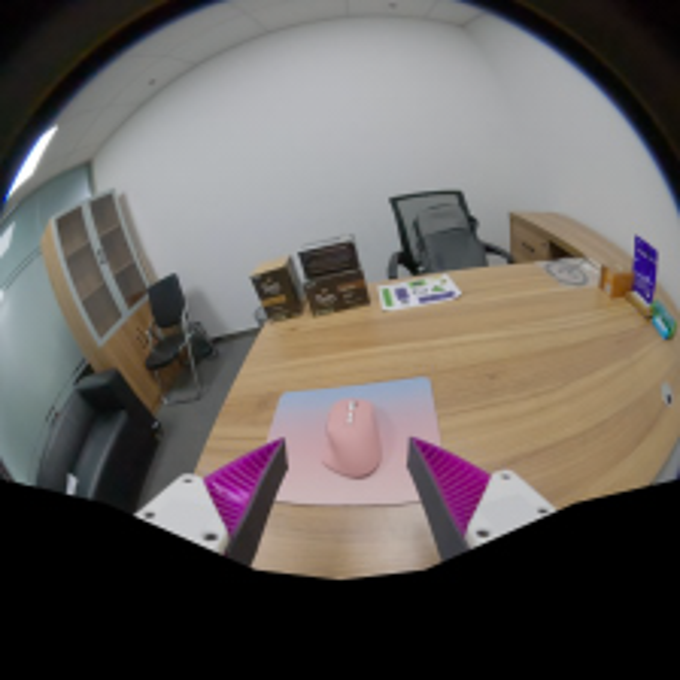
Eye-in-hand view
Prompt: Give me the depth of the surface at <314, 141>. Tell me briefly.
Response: The camera depth at the surface at <314, 141> is 1.36 m.

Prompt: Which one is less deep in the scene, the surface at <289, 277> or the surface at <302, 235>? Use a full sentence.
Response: Of the surface at <289, 277> and the surface at <302, 235>, the shallower in depth is the surface at <289, 277>.

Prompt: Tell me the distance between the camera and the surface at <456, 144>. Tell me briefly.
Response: The depth of the surface at <456, 144> is 1.26 m.

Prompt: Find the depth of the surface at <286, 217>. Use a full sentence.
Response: From where the picture was taken, the surface at <286, 217> is about 1.68 m away.

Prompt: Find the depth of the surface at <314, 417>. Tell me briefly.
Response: The surface at <314, 417> sits 0.41 m from the camera.

